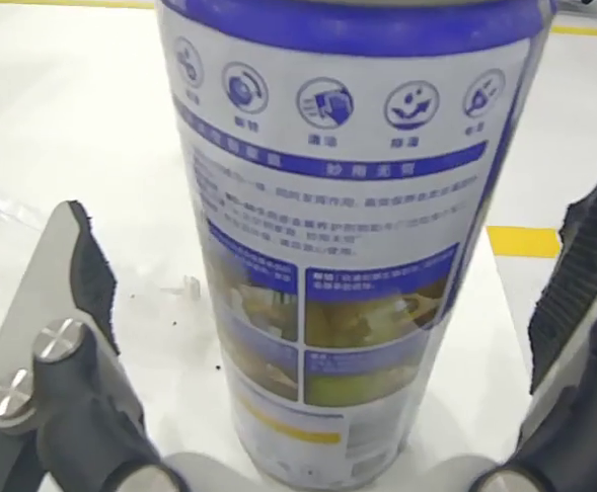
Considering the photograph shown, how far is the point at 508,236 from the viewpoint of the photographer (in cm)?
115.8

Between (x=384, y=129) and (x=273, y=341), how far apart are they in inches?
2.17

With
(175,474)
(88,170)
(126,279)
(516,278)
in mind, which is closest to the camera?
(175,474)

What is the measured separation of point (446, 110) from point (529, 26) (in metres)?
0.018

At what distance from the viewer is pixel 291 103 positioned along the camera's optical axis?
67 millimetres

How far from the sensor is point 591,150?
4.440 feet

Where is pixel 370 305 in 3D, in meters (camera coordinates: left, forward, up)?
(-0.013, 0.094, -0.011)

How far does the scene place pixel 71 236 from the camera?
10.7cm

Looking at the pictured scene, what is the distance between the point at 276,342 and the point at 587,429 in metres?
0.060

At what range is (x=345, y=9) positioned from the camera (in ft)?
0.190

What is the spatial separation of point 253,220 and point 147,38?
0.360m

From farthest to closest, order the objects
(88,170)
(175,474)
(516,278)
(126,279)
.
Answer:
(516,278), (88,170), (126,279), (175,474)

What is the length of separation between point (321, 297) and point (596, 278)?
0.050 metres

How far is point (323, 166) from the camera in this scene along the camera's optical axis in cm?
7.3

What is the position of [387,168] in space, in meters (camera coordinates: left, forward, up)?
(-0.013, 0.073, 0.012)

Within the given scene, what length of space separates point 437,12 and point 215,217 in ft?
0.178

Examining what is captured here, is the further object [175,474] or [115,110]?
[115,110]

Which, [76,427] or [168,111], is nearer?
[76,427]

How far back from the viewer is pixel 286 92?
66 millimetres

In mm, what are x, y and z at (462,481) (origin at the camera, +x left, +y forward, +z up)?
(-20, 62, -30)

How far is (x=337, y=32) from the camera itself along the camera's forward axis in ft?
0.195

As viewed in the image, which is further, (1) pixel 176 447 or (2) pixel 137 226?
(2) pixel 137 226

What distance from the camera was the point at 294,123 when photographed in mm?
69
